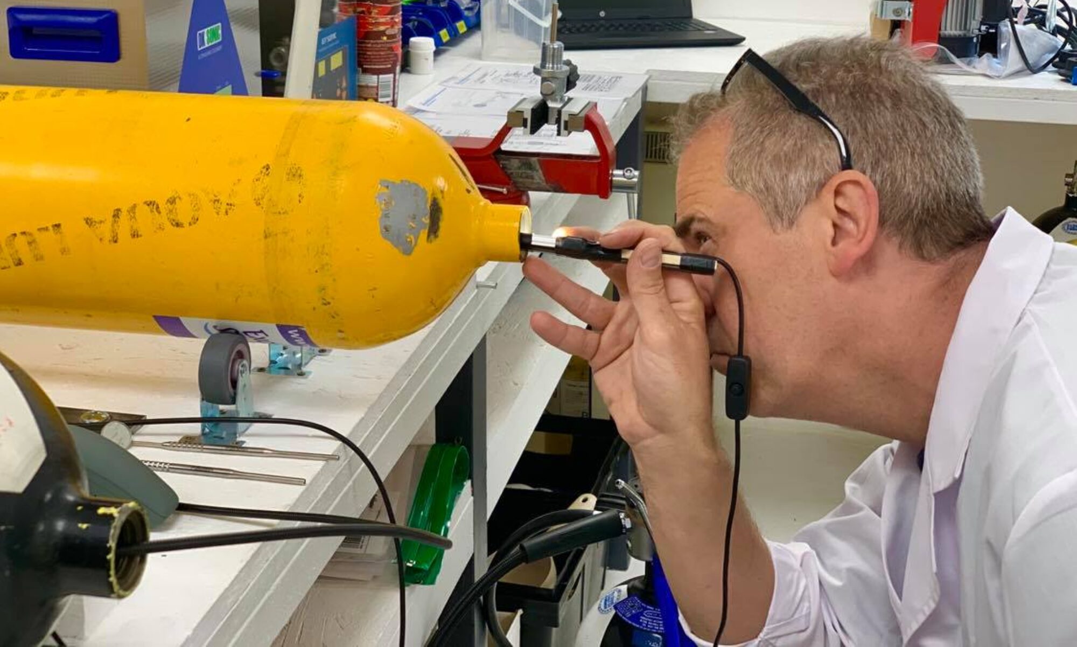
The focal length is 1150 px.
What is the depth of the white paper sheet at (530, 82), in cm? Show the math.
Endpoints: (454, 72), (639, 88)
Actual span ≈ 34.7 cm
Span in pixels = √((639 - 454)² + (88 - 72)²) = 186 px
Depth = focal length × actual span / span in pixels = 1150 × 34.7 / 186 = 214.5 cm
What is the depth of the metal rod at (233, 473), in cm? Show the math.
Endpoints: (145, 464), (305, 481)
Actual span ≈ 11.6 cm
Span in pixels = √((305 - 145)² + (481 - 464)²) = 161 px
Depth = focal length × actual span / span in pixels = 1150 × 11.6 / 161 = 82.9 cm
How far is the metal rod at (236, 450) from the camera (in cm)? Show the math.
Endpoints: (132, 444), (340, 457)
Actual span ≈ 15.6 cm
Span in pixels = √((340 - 132)² + (457 - 444)²) = 208 px
Depth = focal length × actual span / span in pixels = 1150 × 15.6 / 208 = 86.2 cm
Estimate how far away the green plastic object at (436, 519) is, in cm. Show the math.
Endpoints: (454, 443), (409, 585)
Actual span ≈ 16.3 cm
Span in pixels = √((454 - 409)² + (585 - 443)²) = 149 px
Depth = focal length × actual span / span in pixels = 1150 × 16.3 / 149 = 125.8 cm
